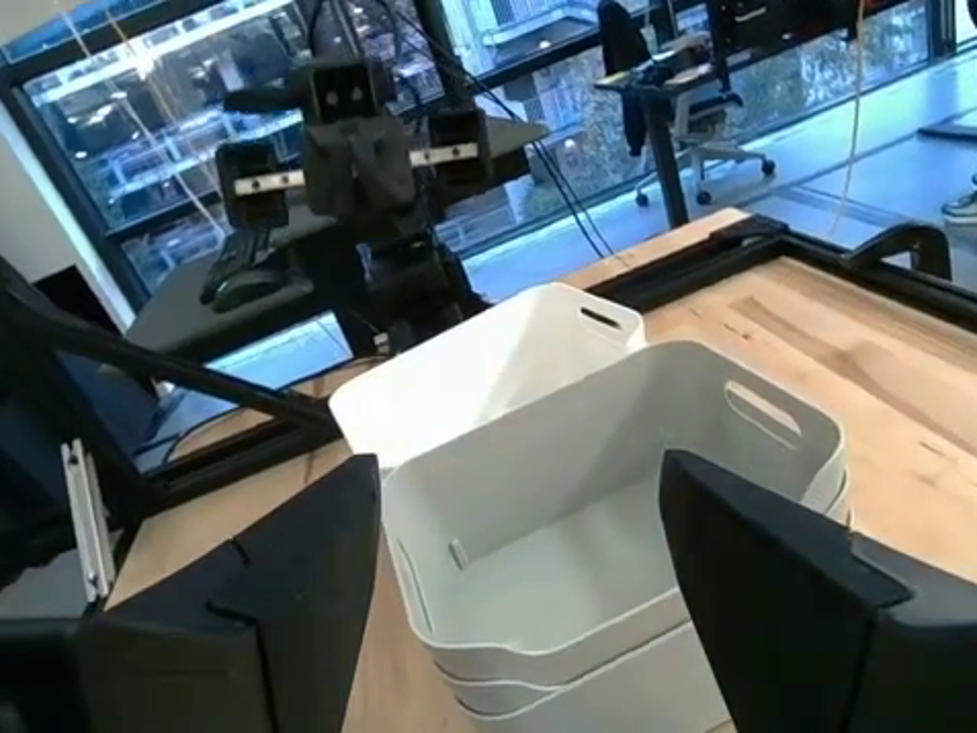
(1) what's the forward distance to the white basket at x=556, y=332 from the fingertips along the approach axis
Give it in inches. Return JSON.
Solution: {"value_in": 14.9}
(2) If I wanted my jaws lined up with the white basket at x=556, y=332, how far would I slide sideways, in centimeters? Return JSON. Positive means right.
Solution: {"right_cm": 5.6}
